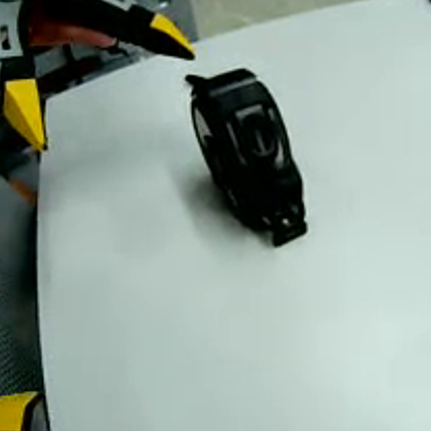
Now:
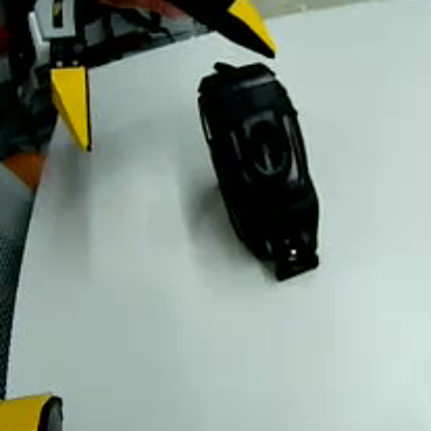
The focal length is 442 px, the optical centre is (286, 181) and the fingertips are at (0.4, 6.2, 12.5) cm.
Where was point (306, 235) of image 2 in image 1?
[294, 206]
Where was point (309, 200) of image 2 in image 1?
[294, 178]
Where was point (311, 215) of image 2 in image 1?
[297, 190]
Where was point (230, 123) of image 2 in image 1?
[224, 117]
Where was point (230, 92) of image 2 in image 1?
[220, 93]
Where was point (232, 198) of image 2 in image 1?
[225, 181]
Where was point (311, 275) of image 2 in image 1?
[302, 241]
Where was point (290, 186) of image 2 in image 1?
[277, 166]
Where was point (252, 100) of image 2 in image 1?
[241, 98]
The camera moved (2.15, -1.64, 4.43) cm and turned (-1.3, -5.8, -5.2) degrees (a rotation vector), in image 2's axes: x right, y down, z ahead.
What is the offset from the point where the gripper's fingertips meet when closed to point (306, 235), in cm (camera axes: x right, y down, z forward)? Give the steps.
Match in image 1: (294, 206)
Lens distortion: small
Without the rotation = (294, 206) rotated by (1.3, 5.8, 5.2) degrees = (337, 199)
Shift in y = 199 − 235 = -36 px
Pixels from centre = 199 − 181 = 18 px
Depth = (focal length × move down − pixels from centre × move ahead) / shift = (442 × (-1.64) − 18 × 4.43) / (-36) = (-724.88 − 79.74) / (-36) = -804.62 / (-36) = 22.4 cm
Right of the camera = (x − centre x) × depth / focal length = (306 − 286) × 22.4 / 442 = 1.0 cm
Down from the camera = (y − centre y) × depth / focal length = (235 − 181) × 22.4 / 442 = 2.7 cm
From the fingertips = (right, down, depth) − fingertips = (1.0, 2.7, 22.4) − (0.4, 6.2, 12.5) = (0.6, -3.5, 9.9) cm
Is that point where the fingertips would close? no
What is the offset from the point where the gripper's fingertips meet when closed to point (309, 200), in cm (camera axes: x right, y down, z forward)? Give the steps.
Match in image 1: (294, 178)
Lens distortion: small
Without the rotation = (294, 178) rotated by (1.3, 5.8, 5.2) degrees = (340, 171)
Shift in x = 340 − 309 = 31 px
Pixels from centre = 340 − 286 = 54 px
Depth = (focal length × move right − pixels from centre × move ahead) / shift = (442 × 2.15 − 54 × 4.43) / 31 = (950.3 − 239.22) / 31 = 711.08 / 31 = 22.9 cm
Right of the camera = (x − centre x) × depth / focal length = (309 − 286) × 22.9 / 442 = 1.2 cm
Down from the camera = (y − centre y) × depth / focal length = (200 − 181) × 22.9 / 442 = 1.0 cm
From the fingertips = (right, down, depth) − fingertips = (1.2, 1.0, 22.9) − (0.4, 6.2, 12.5) = (0.8, -5.2, 10.4) cm
Is that point where the fingertips would close? no
